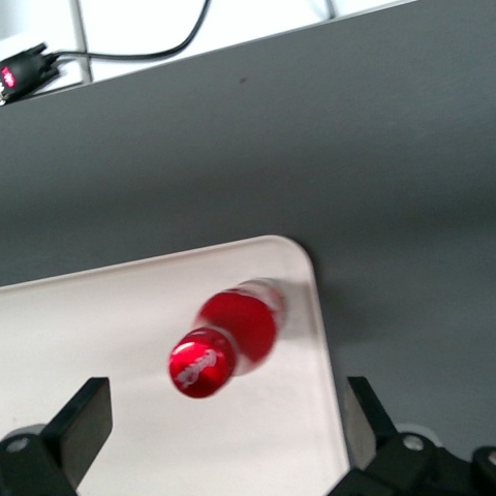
In the direction the gripper is pointing, how far off is the bottle, in m?
=> around 0.080 meters
do i go right to grab the tray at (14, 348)? (Y/N)
=> N
What is the depth gap between the gripper fingertips and the tray, along the approach direction only, in m?
=> around 0.218 meters
